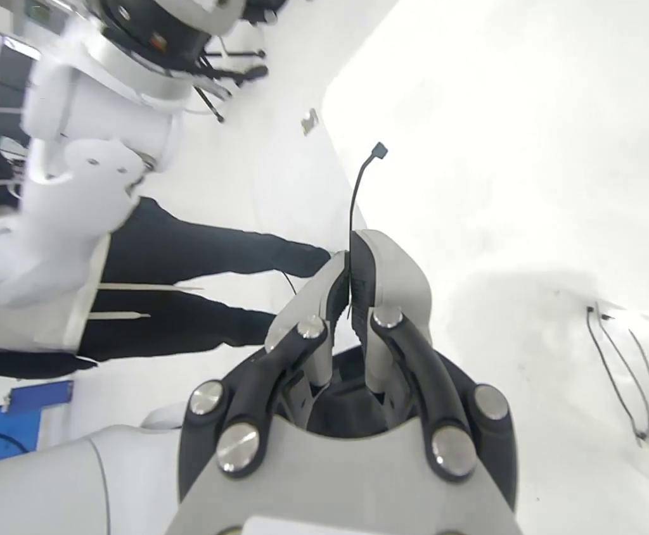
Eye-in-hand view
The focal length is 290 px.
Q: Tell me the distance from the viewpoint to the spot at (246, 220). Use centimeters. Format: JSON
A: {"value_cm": 199.5}
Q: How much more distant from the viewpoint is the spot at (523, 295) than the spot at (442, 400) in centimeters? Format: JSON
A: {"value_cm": 18.2}
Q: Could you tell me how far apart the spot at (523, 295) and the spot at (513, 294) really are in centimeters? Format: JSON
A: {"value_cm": 0.8}
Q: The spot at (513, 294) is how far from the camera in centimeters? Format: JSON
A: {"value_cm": 25.2}
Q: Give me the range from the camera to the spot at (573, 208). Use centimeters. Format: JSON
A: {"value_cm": 22.3}
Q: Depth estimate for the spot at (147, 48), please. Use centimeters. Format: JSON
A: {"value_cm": 20.7}
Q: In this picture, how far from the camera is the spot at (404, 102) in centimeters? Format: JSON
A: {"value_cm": 35.2}
